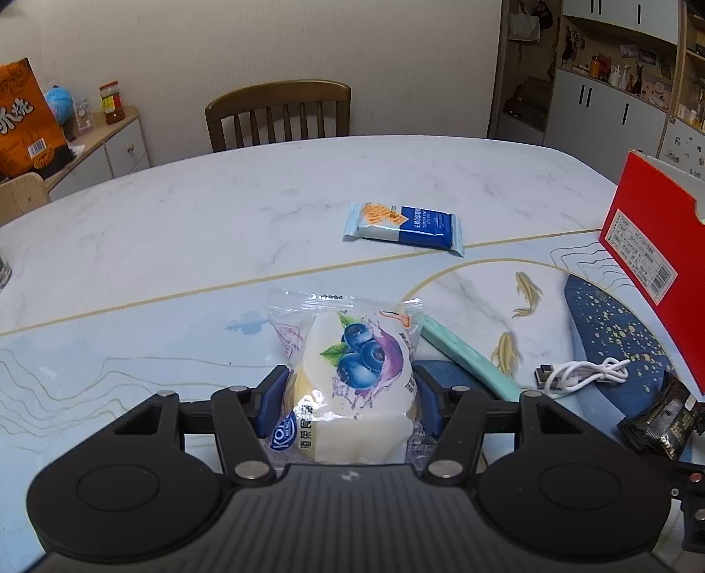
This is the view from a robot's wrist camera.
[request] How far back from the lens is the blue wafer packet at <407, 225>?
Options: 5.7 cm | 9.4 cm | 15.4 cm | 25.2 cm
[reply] 25.2 cm
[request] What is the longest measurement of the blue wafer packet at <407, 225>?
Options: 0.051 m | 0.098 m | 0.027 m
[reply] 0.098 m
